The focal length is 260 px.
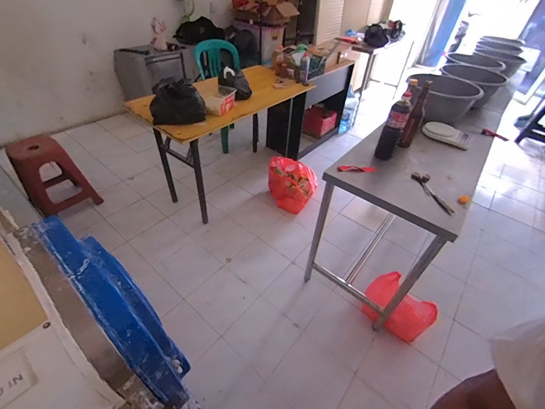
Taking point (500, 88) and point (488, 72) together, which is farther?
point (488, 72)

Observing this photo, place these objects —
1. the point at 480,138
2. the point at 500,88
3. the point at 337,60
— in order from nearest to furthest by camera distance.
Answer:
the point at 480,138
the point at 500,88
the point at 337,60

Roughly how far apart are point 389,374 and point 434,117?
131.3 centimetres

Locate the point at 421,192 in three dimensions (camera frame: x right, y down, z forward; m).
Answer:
(0.566, -0.047, 1.002)

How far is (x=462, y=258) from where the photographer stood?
1.740 meters

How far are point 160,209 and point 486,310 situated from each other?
225.9 centimetres

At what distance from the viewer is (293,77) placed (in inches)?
82.97

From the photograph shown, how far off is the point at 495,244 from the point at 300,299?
1540mm

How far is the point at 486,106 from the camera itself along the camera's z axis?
1402 millimetres

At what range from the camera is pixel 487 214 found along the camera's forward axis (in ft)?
7.009

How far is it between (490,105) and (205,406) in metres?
2.014

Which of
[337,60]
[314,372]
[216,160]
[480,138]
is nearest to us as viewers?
[314,372]

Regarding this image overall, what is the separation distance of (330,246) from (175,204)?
48.06 inches

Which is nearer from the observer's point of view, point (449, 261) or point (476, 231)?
point (449, 261)

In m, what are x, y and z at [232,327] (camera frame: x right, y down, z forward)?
(-0.201, 0.613, 1.329)

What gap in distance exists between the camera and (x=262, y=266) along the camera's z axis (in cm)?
166.3

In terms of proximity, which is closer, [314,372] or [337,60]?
[314,372]

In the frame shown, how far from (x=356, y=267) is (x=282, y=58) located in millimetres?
1629

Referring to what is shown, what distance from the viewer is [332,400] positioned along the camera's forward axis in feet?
3.829

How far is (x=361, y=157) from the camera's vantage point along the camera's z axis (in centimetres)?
121.2

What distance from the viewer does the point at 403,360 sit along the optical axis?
49.31 inches

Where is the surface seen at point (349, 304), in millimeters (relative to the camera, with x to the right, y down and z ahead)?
(419, 541, 1437)

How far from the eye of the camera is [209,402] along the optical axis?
41.78 inches
